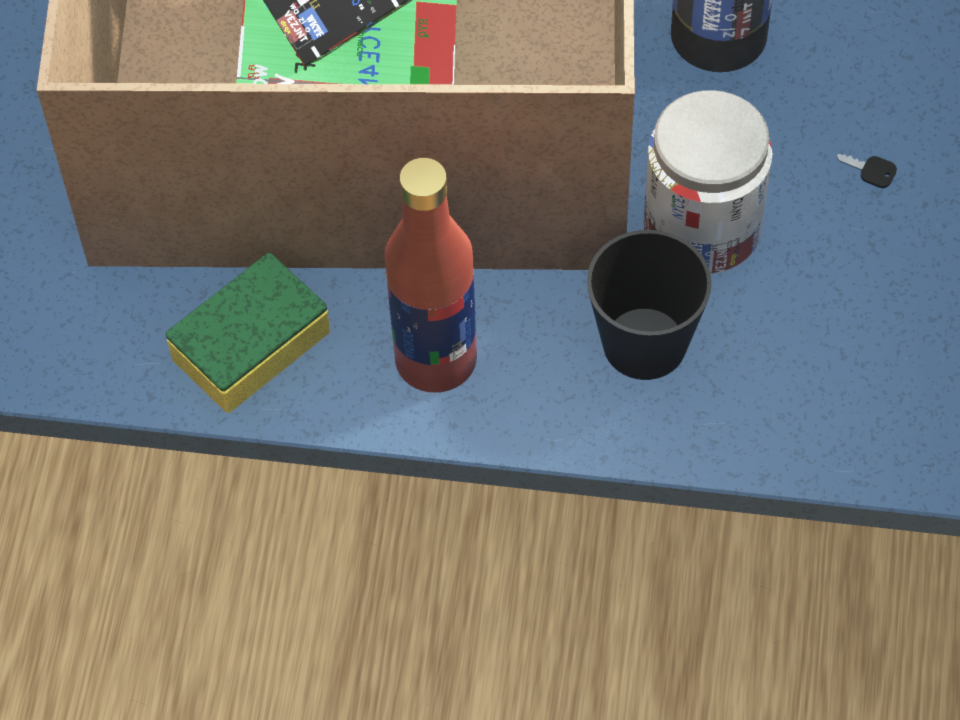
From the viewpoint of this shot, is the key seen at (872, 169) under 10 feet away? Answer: yes
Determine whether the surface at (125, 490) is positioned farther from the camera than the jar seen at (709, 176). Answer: yes
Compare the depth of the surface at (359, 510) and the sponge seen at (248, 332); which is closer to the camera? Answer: sponge seen at (248, 332)
